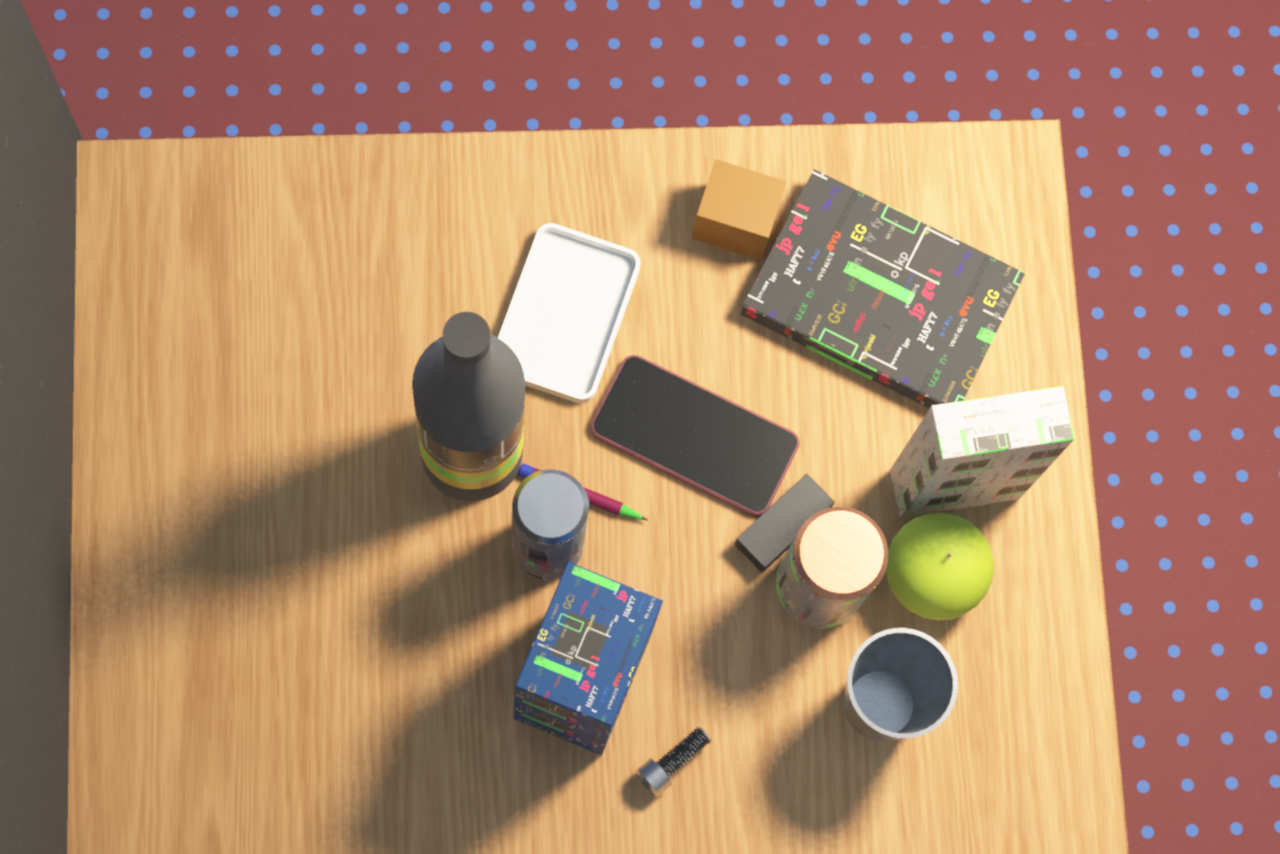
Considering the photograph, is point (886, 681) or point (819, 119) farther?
point (819, 119)

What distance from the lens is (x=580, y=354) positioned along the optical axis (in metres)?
1.84

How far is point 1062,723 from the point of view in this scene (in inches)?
70.41

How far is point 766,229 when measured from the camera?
71.49 inches

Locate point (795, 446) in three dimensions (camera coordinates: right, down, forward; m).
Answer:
(0.116, 0.015, 1.822)

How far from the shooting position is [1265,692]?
8.267 feet

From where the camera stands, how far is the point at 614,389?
1.82 metres

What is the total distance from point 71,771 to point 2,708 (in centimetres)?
24.1

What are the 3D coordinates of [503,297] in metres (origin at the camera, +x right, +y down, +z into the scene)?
(-0.103, -0.098, 1.847)

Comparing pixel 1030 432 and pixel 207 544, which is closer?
pixel 1030 432

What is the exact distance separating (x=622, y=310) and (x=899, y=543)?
27.5 cm

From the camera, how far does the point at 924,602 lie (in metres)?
1.75

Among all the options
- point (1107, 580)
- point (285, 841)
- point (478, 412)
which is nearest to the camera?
point (478, 412)

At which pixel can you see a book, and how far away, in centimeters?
[882, 293], 183.9 centimeters

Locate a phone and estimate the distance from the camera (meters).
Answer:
(695,435), 1.820 meters

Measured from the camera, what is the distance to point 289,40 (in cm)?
264.2

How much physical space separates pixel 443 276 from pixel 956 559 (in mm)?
442

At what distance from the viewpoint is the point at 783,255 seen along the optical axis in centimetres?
184.3

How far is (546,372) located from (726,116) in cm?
88.5
